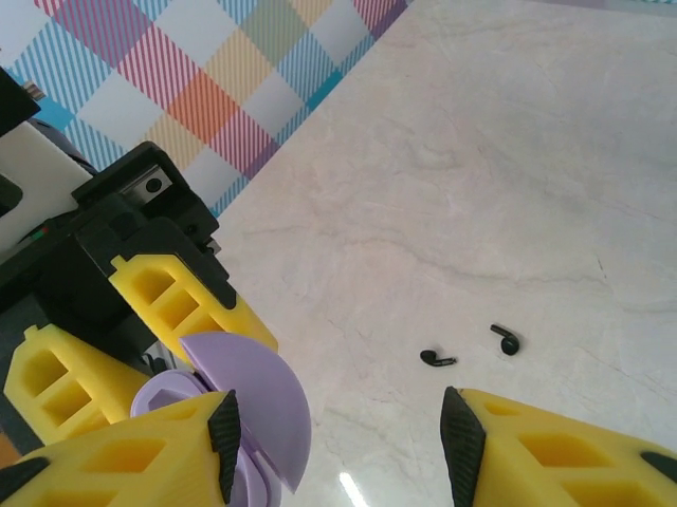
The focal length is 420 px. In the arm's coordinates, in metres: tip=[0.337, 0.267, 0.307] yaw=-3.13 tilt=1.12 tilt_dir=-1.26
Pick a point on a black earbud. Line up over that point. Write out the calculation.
Black earbud: pixel (428, 356)
Going straight down, the gripper lands at: (543, 488)
Error right in the image ≈ -0.072 m
Error up in the image ≈ 0.112 m
Image right, in the arm's axes = (cos(yaw), sin(yaw)) = (cos(-3.13), sin(-3.13)) = (-1.000, -0.012)
Image up, in the arm's axes = (-sin(yaw), cos(yaw)) = (0.012, -1.000)
Move = error right × image right + error up × image up = -0.072 × (-1.000, -0.012) + 0.112 × (0.012, -1.000) = (0.073, -0.111) m
New position = tip + move = (0.337, 0.267) + (0.073, -0.111) = (0.410, 0.156) m
Distance to move = √(0.073² + (-0.111)²) = 0.133 m
Lined up to begin with (within 0.02 m)? 0.133 ≥ 0.02, so no
